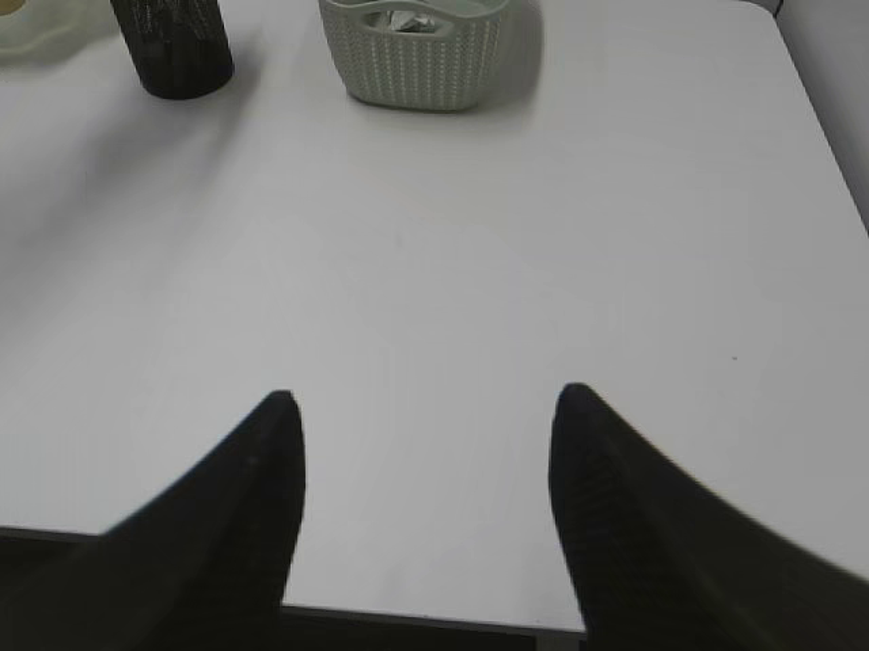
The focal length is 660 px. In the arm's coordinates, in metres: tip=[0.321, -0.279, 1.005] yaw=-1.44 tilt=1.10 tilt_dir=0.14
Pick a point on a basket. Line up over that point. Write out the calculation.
Basket: at (444, 68)
Spot straight below the gripper: below the image
Offset right in the image ≈ 0.014 m
Offset up in the image ≈ 0.385 m
Image right, in the arm's axes = (cos(yaw), sin(yaw)) = (cos(-1.44), sin(-1.44)) = (0.130, -0.991)
Image up, in the arm's axes = (-sin(yaw), cos(yaw)) = (0.991, 0.130)
Move = offset right × image right + offset up × image up = 0.014 × (0.130, -0.991) + 0.385 × (0.991, 0.130) = (0.383, 0.036) m
New position = tip + move = (0.321, -0.279) + (0.383, 0.036) = (0.704, -0.243) m
Length of the move = √(0.383² + 0.036²) = 0.385 m
Lined up to begin with (within 0.02 m)? 0.385 ≥ 0.02, so no
